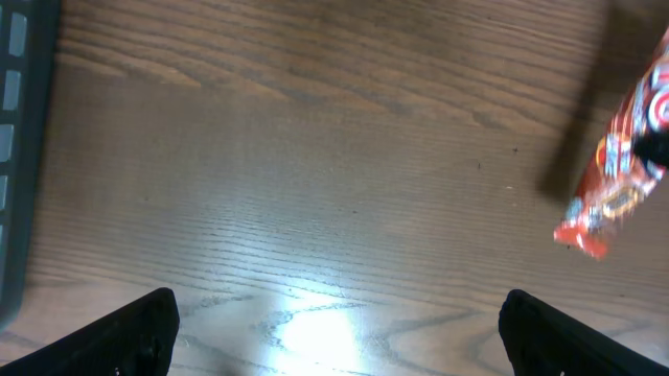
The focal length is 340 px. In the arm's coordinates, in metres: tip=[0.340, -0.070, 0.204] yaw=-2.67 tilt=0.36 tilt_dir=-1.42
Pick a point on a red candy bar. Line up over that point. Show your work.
Red candy bar: pixel (621, 178)
Where the gripper would land: (307, 199)
Error right in the picture ≈ 0.241 m
Error up in the picture ≈ 0.026 m
Picture right, in the arm's axes = (cos(yaw), sin(yaw)) = (cos(-2.67), sin(-2.67)) = (-0.891, -0.454)
Picture up, in the arm's axes = (-sin(yaw), cos(yaw)) = (0.454, -0.891)
Move = error right * picture right + error up * picture up = 0.241 * (-0.891, -0.454) + 0.026 * (0.454, -0.891) = (-0.203, -0.133) m
New position = tip + move = (0.340, -0.070) + (-0.203, -0.133) = (0.137, -0.203) m
Length of the move = sqrt((-0.203)^2 + (-0.133)^2) = 0.243 m
Already lined up (within 0.02 m)? 0.243 >= 0.02, so no
